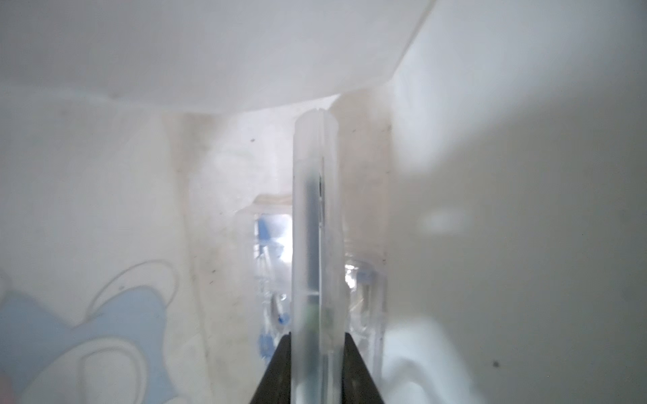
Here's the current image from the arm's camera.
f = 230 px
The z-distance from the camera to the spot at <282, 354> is 7.9 cm.
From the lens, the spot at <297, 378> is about 7.8 cm away.
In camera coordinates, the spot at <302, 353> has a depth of 8.3 cm.
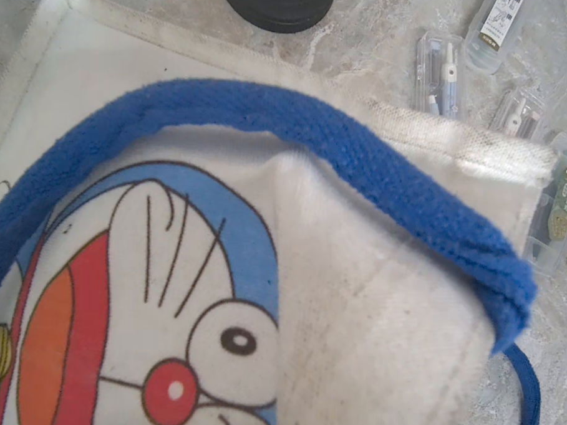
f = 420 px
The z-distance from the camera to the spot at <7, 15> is 34.6 cm.
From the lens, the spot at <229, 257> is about 12.9 cm away.
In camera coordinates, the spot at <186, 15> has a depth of 37.7 cm.
